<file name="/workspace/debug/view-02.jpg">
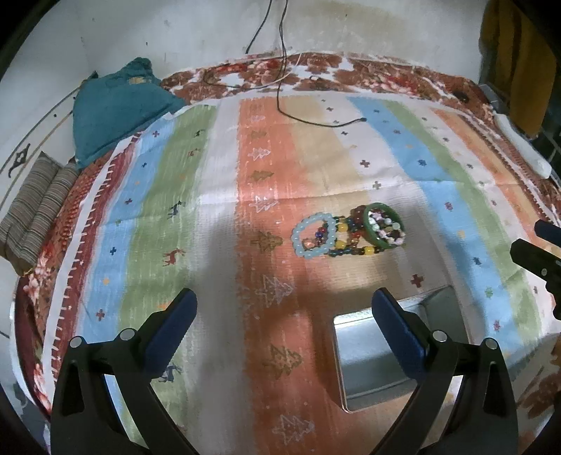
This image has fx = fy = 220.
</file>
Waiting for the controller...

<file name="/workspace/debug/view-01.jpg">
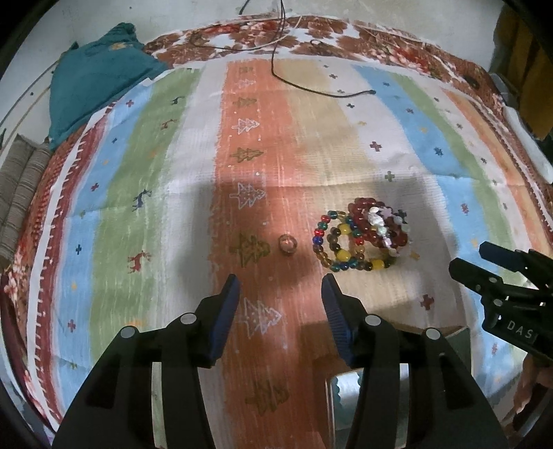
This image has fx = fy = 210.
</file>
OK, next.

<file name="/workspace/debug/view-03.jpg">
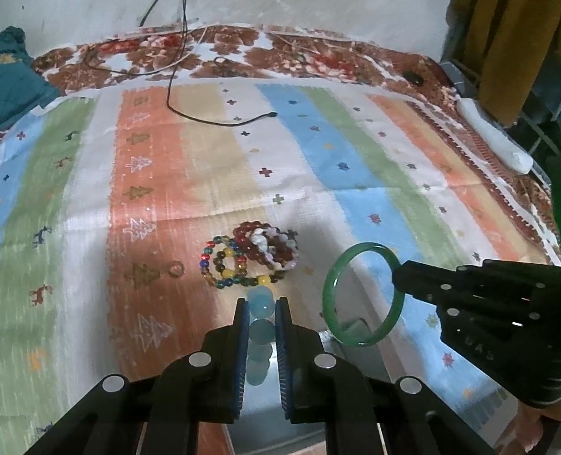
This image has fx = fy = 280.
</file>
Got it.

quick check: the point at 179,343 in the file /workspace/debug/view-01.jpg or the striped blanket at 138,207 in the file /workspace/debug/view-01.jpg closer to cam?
The point at 179,343 in the file /workspace/debug/view-01.jpg.
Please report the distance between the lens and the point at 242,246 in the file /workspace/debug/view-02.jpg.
Approx. 27.6 cm.
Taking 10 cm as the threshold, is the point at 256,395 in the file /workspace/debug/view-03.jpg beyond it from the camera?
Yes.
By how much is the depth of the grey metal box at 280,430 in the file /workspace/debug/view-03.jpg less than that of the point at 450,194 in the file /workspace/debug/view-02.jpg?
11.3 cm.
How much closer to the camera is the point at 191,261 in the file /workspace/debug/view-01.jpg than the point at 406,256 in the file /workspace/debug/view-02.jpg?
5.9 cm.
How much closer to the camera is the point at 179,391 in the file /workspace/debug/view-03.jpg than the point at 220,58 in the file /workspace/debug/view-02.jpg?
61.5 cm.
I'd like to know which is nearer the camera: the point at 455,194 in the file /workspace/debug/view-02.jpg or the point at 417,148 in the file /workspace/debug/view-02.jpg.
The point at 455,194 in the file /workspace/debug/view-02.jpg.
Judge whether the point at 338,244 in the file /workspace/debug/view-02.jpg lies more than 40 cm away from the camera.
No.
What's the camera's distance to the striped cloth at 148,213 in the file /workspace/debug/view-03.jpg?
Approx. 32.6 cm.
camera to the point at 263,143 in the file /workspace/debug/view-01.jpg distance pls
Approx. 27.6 cm.
